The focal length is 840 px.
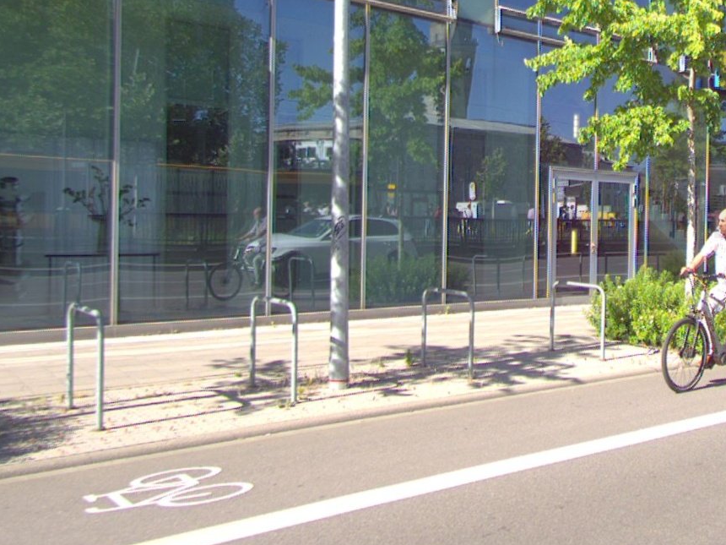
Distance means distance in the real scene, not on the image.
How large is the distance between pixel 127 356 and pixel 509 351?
168 inches

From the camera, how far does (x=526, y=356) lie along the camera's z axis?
966 cm

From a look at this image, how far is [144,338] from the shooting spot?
1056 cm

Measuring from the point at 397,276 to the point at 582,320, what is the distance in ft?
15.1

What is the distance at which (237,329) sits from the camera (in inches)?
440

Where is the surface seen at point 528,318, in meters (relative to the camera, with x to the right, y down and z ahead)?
(2.54, 0.69, 12.55)

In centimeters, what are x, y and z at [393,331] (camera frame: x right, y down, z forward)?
(44, 75, 1125)

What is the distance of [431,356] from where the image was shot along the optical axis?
30.8 feet

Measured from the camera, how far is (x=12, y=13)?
10340 mm

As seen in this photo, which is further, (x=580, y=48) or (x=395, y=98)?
(x=395, y=98)

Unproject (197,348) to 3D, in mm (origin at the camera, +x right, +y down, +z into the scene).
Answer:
(-1808, 808, 9900)

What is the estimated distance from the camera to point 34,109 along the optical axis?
1018 cm

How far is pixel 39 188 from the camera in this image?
10272 mm

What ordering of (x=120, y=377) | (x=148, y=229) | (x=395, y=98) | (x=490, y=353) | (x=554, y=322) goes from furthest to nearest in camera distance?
(x=148, y=229)
(x=395, y=98)
(x=554, y=322)
(x=490, y=353)
(x=120, y=377)

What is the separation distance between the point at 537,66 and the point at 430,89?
3.66 m

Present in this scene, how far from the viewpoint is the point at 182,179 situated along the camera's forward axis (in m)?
33.4

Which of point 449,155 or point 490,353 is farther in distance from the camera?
point 449,155

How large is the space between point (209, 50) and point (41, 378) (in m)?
4.79

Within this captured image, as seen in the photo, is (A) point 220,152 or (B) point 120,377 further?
(A) point 220,152

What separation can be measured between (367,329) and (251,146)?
9.59ft

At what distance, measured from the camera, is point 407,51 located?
15.2 m

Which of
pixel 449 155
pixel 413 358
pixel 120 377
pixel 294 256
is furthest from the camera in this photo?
pixel 294 256

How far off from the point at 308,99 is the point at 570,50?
22.3 ft
